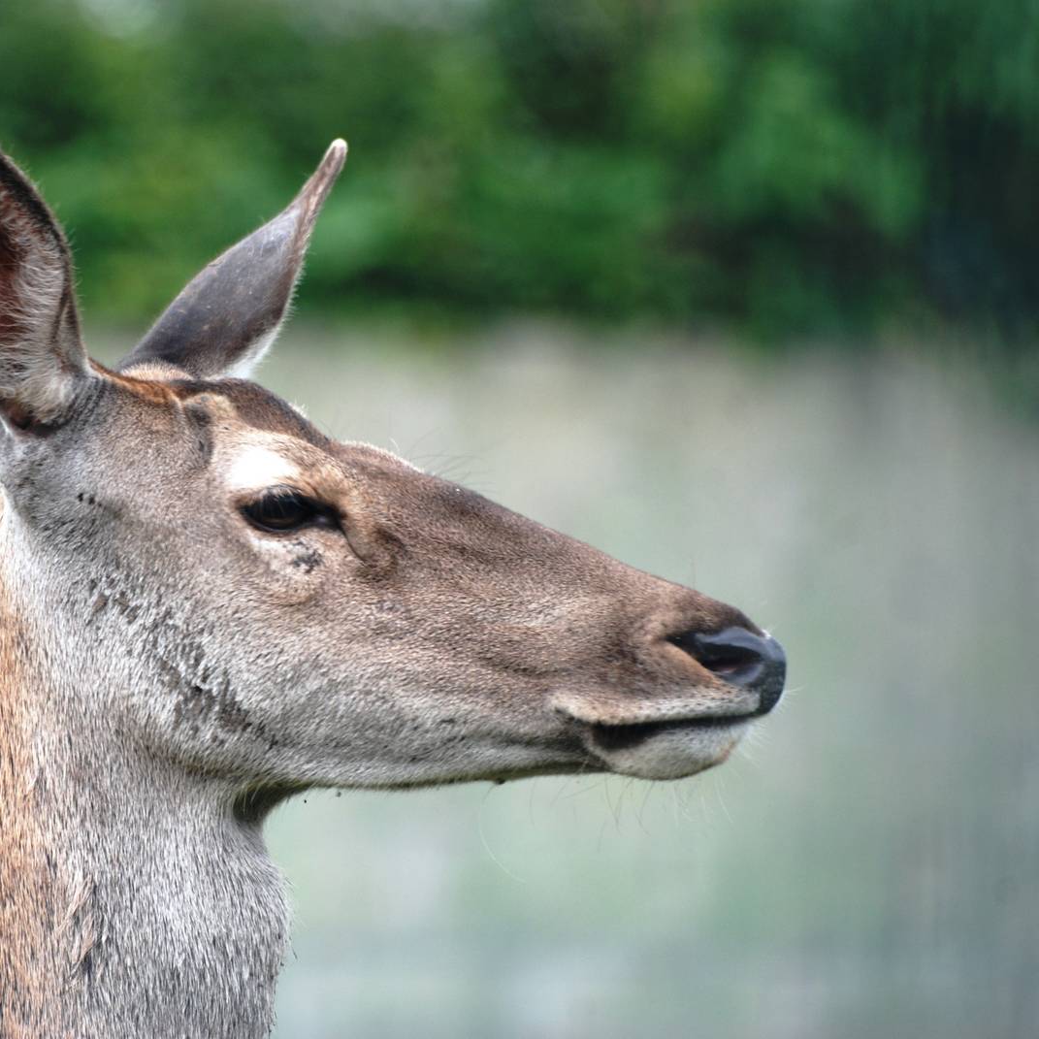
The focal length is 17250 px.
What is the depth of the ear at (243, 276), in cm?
771.0
